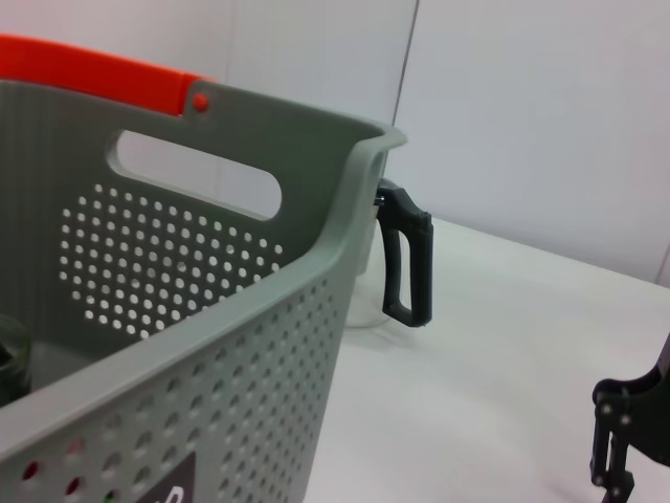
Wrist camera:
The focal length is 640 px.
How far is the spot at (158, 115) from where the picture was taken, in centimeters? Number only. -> 35.0
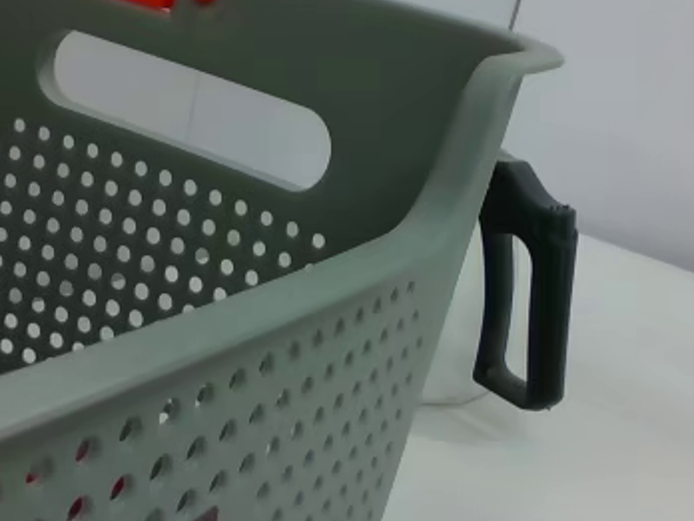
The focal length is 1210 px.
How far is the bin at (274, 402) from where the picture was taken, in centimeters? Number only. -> 23.0
